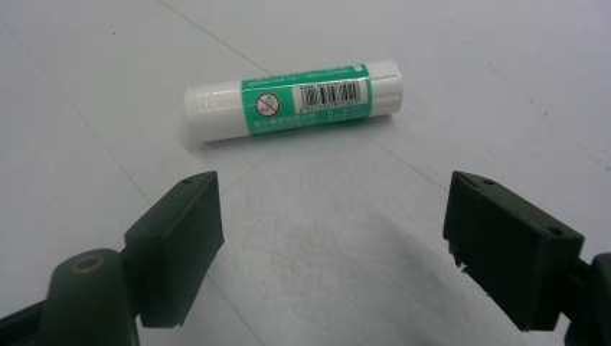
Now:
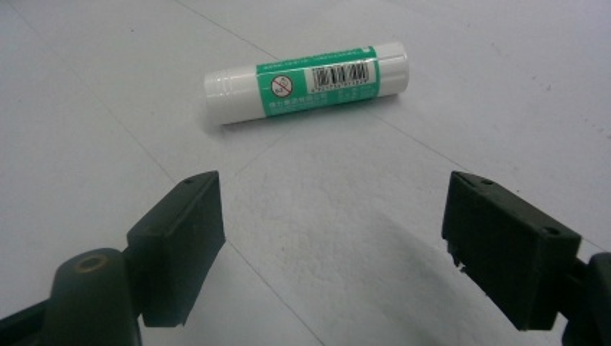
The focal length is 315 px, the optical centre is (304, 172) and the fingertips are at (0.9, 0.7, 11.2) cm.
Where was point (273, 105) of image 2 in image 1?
[258, 124]
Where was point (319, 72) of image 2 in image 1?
[307, 91]
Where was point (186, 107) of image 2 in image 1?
[167, 120]
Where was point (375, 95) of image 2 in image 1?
[366, 116]
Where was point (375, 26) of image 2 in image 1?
[369, 39]
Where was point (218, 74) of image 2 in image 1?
[200, 89]
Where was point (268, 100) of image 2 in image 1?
[253, 118]
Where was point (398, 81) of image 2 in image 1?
[391, 102]
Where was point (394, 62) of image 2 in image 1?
[387, 83]
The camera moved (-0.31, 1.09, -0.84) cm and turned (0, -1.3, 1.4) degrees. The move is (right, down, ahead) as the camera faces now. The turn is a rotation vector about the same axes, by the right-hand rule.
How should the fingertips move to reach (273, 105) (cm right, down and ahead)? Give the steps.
Match in image 1: (258, 124)
Lens distortion: small
Corrected for the turn = (258, 124) rotated by (0, 1.3, -1.4) degrees = (264, 125)
Disparity in y = 125 - 105 = 20 px
Pixels from centre = 125 - 172 = -47 px
Depth = (focal length · move down - pixels from centre · move ahead) / disparity = (315 · 1.09 - (-47) · (-0.84)) / 20 = (343.35 - 39.48) / 20 = 303.87 / 20 = 15.2 cm
Right of the camera = (x - centre x) · depth / focal length = (273 - 304) · 15.2 / 315 = -1.5 cm
Down from the camera = (y - centre y) · depth / focal length = (105 - 172) · 15.2 / 315 = -3.2 cm
From the fingertips = (right, down, depth) - fingertips = (-1.5, -3.2, 15.2) - (0.9, 0.7, 11.2) = (-2.4, -3.9, 4.0) cm
Between the fingers? no
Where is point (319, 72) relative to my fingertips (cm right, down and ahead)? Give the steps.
Match in image 1: (307, 91)
Lens distortion: small
Corrected for the turn = (307, 91) rotated by (0, 1.3, -1.4) degrees = (312, 91)
Disparity in y = 91 - 72 = 19 px
Pixels from centre = 91 - 172 = -81 px
Depth = (focal length · move down - pixels from centre · move ahead) / disparity = (315 · 1.09 - (-81) · (-0.84)) / 19 = (343.35 - 68.04) / 19 = 275.31 / 19 = 14.5 cm
Right of the camera = (x - centre x) · depth / focal length = (319 - 304) · 14.5 / 315 = 0.7 cm
Down from the camera = (y - centre y) · depth / focal length = (72 - 172) · 14.5 / 315 = -4.6 cm
From the fingertips = (right, down, depth) - fingertips = (0.7, -4.6, 14.5) - (0.9, 0.7, 11.2) = (-0.2, -5.3, 3.3) cm
Between the fingers? no
